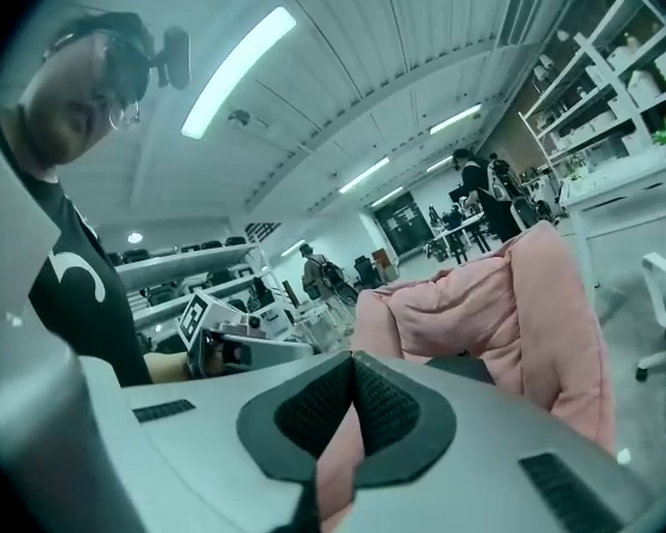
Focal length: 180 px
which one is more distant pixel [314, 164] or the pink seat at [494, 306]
pixel [314, 164]
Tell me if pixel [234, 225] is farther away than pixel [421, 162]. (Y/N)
N
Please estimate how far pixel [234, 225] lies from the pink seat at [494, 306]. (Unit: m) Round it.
3.5
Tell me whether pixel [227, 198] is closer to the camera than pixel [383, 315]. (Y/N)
N
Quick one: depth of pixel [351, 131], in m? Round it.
2.5
